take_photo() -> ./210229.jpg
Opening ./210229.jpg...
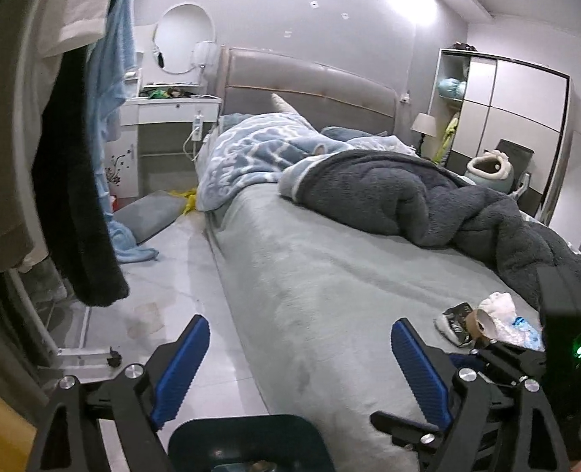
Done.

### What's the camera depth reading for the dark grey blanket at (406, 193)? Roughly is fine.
The dark grey blanket at (406, 193) sits about 47 centimeters away.

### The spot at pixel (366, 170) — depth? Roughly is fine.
The depth is 52 centimeters.

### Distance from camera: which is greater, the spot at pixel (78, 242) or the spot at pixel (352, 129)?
The spot at pixel (352, 129) is the more distant one.

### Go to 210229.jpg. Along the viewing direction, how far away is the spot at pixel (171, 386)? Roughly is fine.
I'd estimate 7 centimeters.

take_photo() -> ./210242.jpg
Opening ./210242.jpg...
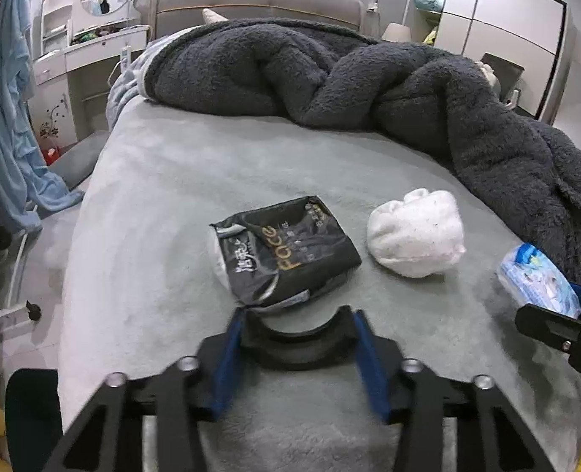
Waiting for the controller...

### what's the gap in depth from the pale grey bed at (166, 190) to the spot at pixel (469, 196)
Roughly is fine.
Just about 6 centimeters.

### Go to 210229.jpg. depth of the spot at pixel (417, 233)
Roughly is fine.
50 centimeters.

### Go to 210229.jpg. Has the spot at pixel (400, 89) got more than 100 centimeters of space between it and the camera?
Yep

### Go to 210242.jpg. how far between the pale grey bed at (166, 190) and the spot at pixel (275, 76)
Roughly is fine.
Close to 22 centimeters.

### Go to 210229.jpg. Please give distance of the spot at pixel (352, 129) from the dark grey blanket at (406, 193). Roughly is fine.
Roughly 159 centimeters.

